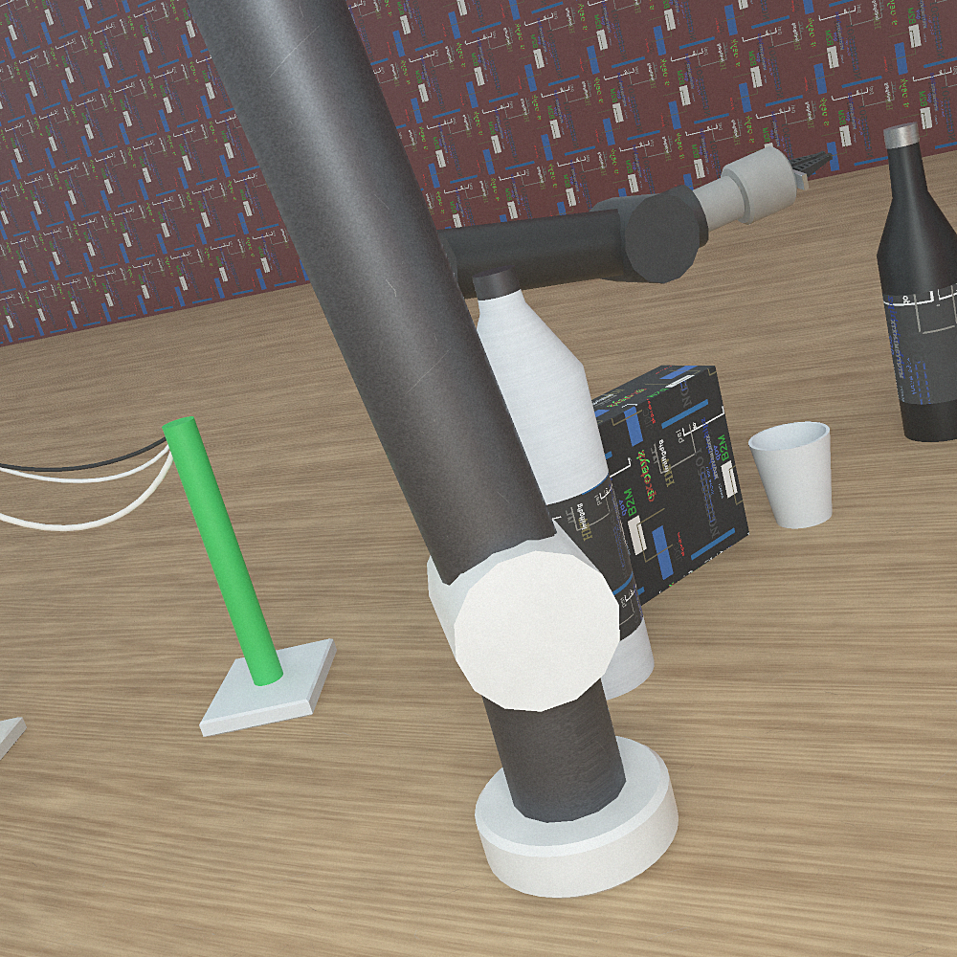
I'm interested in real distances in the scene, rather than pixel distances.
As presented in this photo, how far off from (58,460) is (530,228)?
1.367 m

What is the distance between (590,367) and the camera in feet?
5.888

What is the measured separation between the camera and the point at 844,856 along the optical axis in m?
0.605

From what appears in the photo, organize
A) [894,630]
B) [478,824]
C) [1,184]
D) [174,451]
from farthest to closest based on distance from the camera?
[1,184], [174,451], [894,630], [478,824]

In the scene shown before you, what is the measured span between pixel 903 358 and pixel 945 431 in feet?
0.268

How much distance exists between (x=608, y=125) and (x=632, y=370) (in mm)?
1967

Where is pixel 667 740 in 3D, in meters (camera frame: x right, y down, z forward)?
(0.124, 0.172, 0.752)

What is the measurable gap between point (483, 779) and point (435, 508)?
0.856ft

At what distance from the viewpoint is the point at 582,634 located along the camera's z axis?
1.946 ft

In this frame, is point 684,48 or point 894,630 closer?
point 894,630

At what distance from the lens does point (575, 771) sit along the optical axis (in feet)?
2.066

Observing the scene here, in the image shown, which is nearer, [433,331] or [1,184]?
[433,331]

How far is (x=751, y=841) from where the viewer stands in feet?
2.085

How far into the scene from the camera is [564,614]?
0.589 meters

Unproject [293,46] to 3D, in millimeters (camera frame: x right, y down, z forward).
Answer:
(-83, -193, 510)

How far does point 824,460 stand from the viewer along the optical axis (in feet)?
3.262

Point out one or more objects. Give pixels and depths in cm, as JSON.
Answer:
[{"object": "cup", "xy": [795, 472], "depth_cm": 99.0}]

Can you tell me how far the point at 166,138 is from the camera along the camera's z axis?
4232mm
